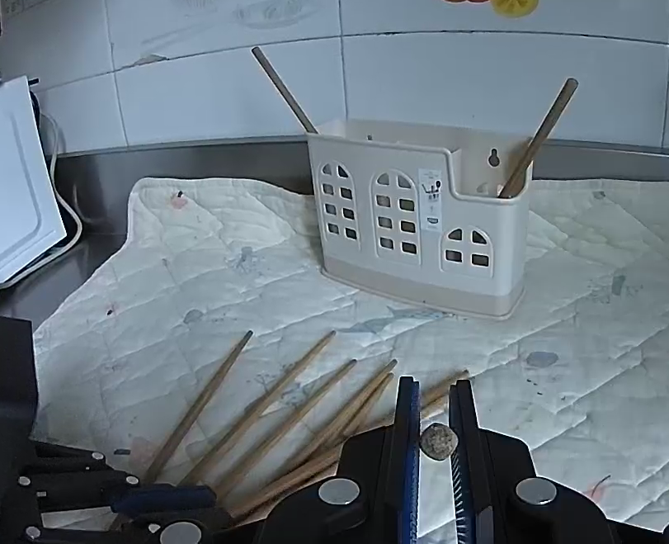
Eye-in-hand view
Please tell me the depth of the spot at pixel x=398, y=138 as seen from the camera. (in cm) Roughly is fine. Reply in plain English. About 45 centimetres.
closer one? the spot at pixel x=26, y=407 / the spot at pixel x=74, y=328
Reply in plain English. The spot at pixel x=26, y=407 sits closer.
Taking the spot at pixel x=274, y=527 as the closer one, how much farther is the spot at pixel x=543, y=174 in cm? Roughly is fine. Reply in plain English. Estimated 39 centimetres.
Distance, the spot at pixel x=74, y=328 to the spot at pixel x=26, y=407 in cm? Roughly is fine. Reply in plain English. ~36 centimetres
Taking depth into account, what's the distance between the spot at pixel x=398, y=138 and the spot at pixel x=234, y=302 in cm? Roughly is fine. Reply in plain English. My estimate is 21 centimetres.
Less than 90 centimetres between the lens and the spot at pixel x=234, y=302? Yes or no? Yes
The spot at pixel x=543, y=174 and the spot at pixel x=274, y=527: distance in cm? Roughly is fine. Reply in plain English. They're about 47 centimetres apart.
